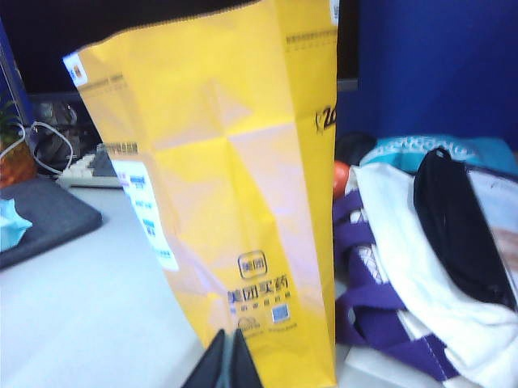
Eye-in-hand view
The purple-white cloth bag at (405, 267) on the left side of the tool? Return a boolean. false
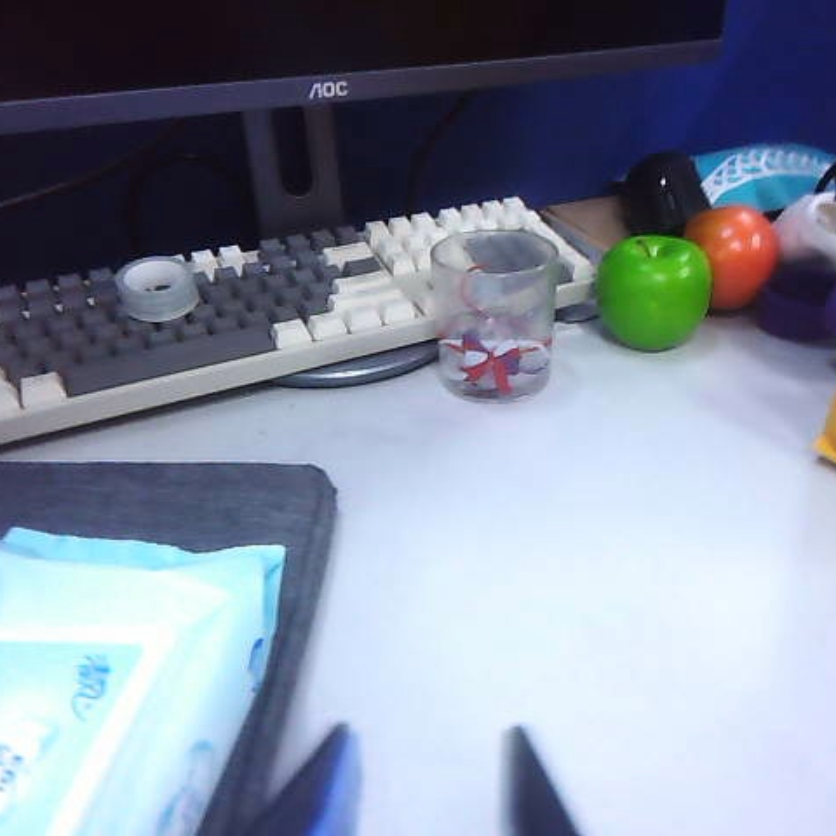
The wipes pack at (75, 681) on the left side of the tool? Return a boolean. true
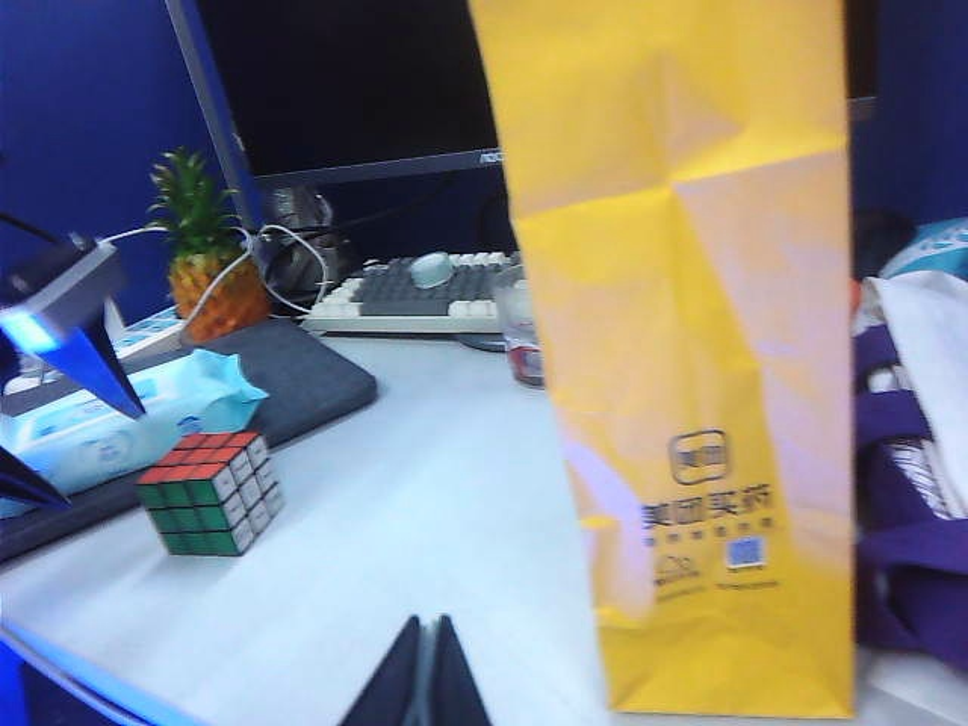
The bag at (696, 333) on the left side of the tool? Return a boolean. false
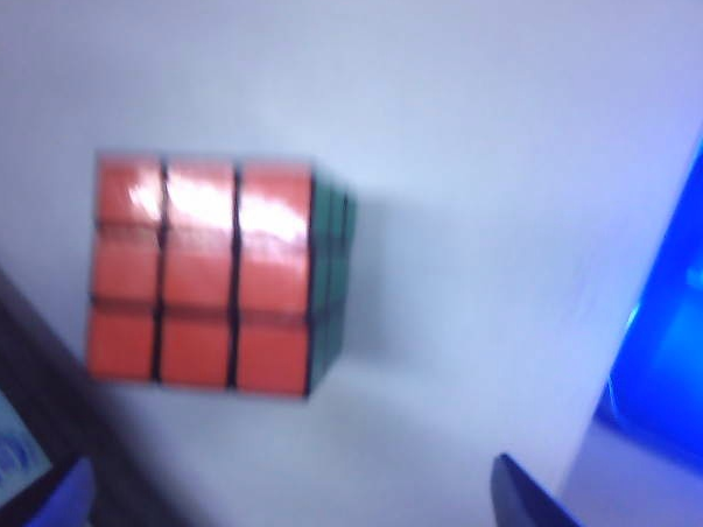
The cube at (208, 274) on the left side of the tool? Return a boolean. true
